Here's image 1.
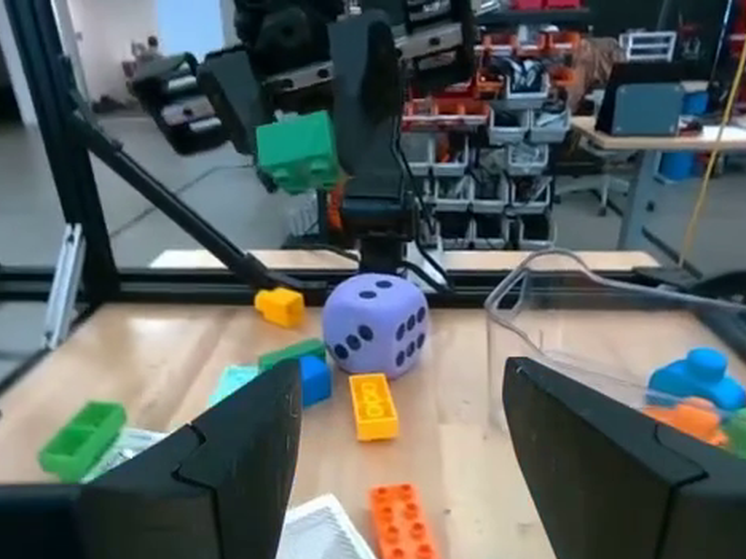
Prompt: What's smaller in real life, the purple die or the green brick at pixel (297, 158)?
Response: the green brick

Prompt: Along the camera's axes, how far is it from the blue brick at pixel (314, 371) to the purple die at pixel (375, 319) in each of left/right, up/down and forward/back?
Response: right: 5 centimeters, then up: 5 centimeters, then forward: 1 centimeter

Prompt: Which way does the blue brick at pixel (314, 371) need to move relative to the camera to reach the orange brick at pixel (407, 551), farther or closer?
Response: closer

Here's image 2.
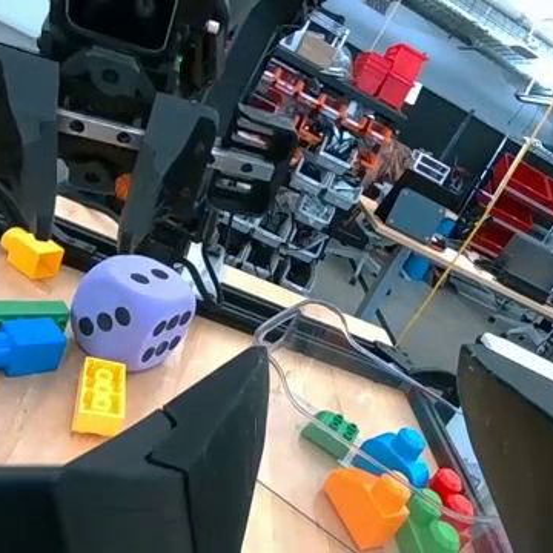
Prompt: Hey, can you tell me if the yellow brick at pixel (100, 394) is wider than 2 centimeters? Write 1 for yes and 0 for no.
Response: 1

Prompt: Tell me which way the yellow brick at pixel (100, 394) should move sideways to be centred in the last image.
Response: right

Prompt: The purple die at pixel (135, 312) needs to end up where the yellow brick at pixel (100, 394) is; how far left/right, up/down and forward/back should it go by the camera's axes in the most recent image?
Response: left: 1 centimeter, then down: 6 centimeters, then back: 4 centimeters

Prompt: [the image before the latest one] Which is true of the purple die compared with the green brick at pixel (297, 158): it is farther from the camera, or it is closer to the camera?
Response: farther

